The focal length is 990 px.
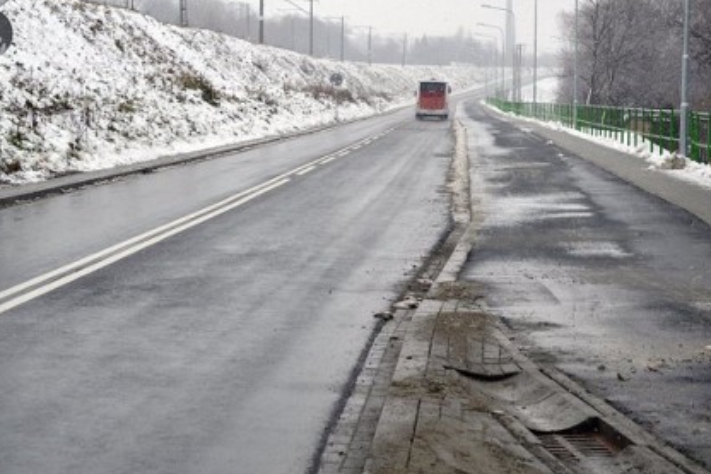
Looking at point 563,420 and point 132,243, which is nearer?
point 563,420

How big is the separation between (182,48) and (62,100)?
2053cm

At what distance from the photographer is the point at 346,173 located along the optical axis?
875 inches

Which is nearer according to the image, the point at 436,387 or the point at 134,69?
the point at 436,387

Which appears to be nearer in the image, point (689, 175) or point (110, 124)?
point (689, 175)

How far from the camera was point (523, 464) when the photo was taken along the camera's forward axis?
4.84 m

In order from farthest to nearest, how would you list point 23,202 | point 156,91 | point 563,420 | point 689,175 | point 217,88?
point 217,88 → point 156,91 → point 689,175 → point 23,202 → point 563,420

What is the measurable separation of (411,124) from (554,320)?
162ft

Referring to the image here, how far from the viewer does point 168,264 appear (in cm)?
1039

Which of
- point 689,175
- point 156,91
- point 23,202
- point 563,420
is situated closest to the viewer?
point 563,420

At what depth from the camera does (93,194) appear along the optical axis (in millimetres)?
17502

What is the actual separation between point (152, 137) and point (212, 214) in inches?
605

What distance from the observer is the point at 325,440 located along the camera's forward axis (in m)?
5.18

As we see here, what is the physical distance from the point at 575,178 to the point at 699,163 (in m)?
4.78

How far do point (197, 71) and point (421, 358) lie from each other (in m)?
38.4

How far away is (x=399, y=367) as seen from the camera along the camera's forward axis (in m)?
6.47

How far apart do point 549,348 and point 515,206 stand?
29.8 feet

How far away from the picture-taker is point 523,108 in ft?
257

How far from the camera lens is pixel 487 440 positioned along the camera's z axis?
5136mm

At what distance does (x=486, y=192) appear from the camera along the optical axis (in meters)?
18.0

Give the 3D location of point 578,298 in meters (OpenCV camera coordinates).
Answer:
(1.93, 0.53, 8.81)

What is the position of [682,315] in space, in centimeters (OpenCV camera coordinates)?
(260, 62, 816)

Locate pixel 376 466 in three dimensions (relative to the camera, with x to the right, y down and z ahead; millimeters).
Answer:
(96, 1052, 4642)
